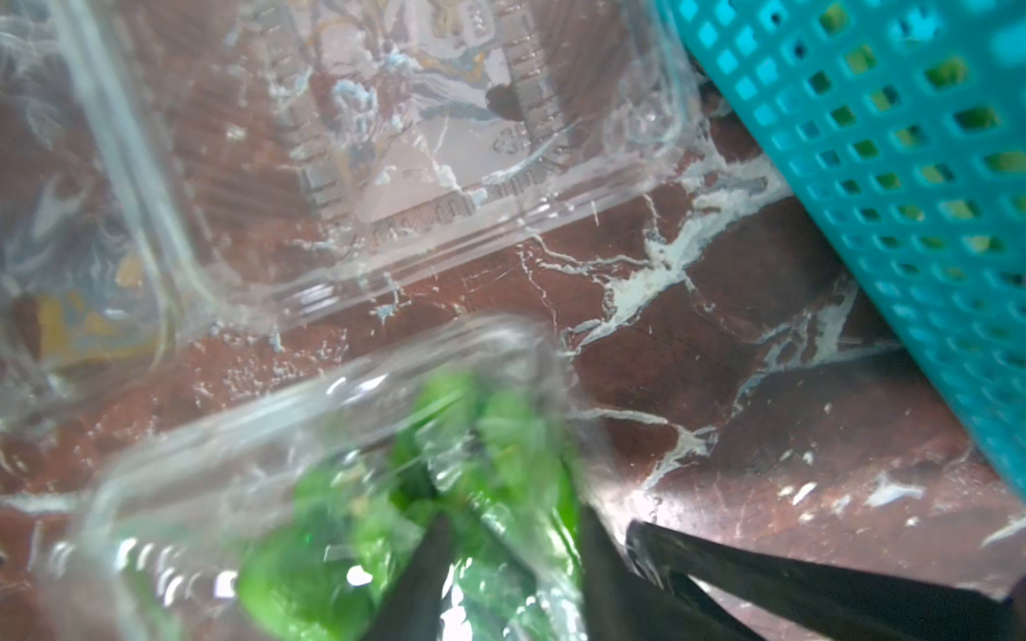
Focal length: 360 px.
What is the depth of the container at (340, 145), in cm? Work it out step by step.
Actual size: about 21.8 cm
Edges: (117, 165), (675, 165)
Apparent size = 675 - 117 = 558 px
Distance from the camera = focal length * actual size / apparent size = 360 * 21.8 / 558 = 14.1 cm
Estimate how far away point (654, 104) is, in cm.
14.2
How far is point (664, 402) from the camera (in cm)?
15.1
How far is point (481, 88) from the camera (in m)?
0.140
